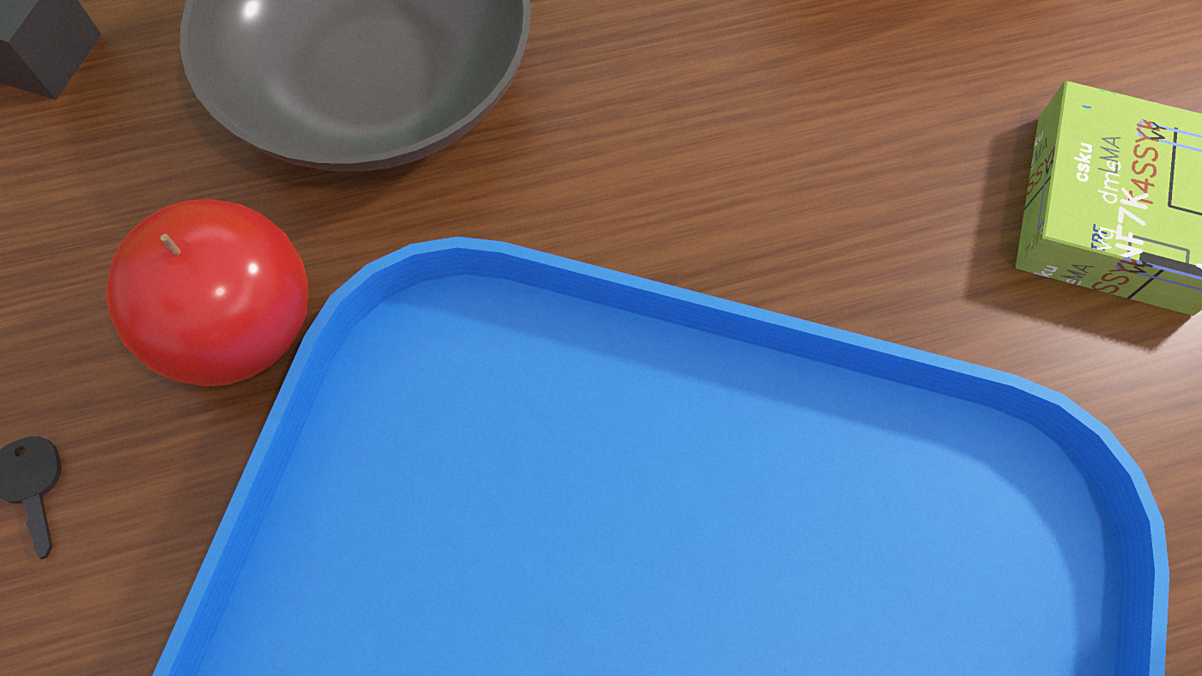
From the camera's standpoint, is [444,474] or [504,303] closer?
[444,474]

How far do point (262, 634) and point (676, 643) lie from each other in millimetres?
142

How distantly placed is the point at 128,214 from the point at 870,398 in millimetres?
308

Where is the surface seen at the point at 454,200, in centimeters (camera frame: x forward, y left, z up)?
(39.8, 6.1, 5.8)

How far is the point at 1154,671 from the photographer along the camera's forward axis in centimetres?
30.3

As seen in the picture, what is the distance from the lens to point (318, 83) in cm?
41.6

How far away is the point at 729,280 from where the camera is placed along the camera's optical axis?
1.262 ft

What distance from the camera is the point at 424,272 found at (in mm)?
373

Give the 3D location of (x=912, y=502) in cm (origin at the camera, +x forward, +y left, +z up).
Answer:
(34.7, -11.3, -6.0)

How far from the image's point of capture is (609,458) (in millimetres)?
352

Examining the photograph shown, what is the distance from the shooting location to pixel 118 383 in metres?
0.36

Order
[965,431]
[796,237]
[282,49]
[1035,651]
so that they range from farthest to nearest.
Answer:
[282,49] → [796,237] → [965,431] → [1035,651]

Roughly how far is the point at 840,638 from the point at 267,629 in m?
0.20

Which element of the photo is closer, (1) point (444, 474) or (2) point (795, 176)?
(1) point (444, 474)

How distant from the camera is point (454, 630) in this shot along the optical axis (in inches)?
12.90

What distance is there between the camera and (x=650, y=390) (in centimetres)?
36.3

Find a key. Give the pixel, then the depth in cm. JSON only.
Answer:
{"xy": [31, 483], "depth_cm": 34.6}

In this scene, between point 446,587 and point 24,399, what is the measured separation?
7.05 inches
